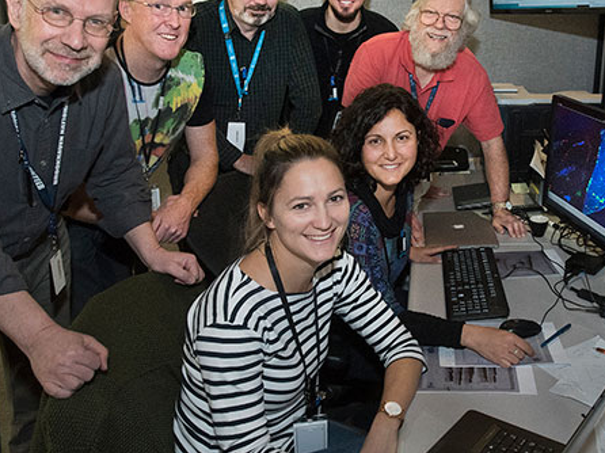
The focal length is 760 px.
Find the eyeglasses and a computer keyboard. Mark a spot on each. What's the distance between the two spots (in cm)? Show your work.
Eyeglasses: at (68, 19), depth ≈ 139.1 cm
Computer keyboard: at (472, 285), depth ≈ 177.8 cm
Offset in the image plane ≈ 96.4 cm
Depth offset = 177.8 - 139.1 = 38.7 cm
Distance = √(offset in the image plane² + depth offset²) = √(96.4² + 38.7²) = 103.9 cm
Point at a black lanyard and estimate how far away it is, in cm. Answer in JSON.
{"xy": [299, 343], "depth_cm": 137.0}
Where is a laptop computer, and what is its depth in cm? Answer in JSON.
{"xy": [459, 229], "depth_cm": 217.9}
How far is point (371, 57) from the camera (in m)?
2.506
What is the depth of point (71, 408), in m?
1.097
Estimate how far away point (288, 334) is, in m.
1.349
